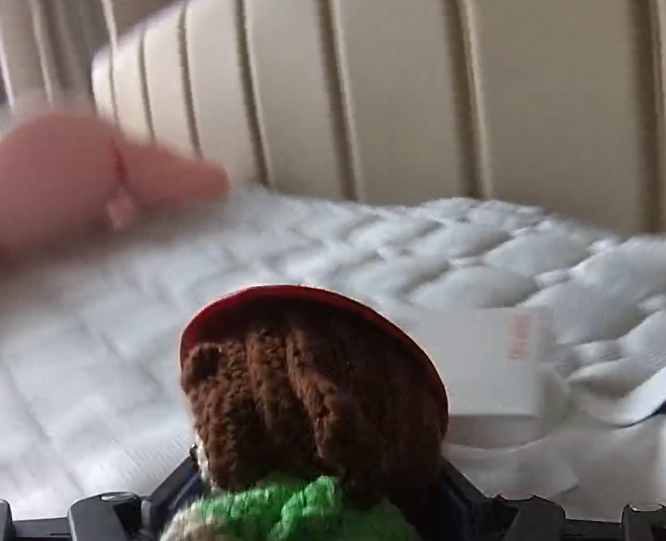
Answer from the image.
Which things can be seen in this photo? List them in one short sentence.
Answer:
There is a brown and green yarn item with a red edge, a white box, a pink object, a quilted mattress, a padded headboard and parts of a black gripper.
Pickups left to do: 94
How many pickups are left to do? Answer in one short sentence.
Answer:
There are 94 pickups left to do.
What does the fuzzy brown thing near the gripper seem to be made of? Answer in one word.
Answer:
Yarn
What depth does the camera see the knitted doll at <304, 435> at? Tell me briefly.
Answer:
Depth: 4.0 inches.
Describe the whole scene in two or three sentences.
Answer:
The camera looks across a pale quilted bed toward a beige padded headboard with vertical channels. In front, at the black gripper, is a fuzzy brown and green yarn item with a red edge. A white box lies behind it, and a blurry pink object rests at the left.
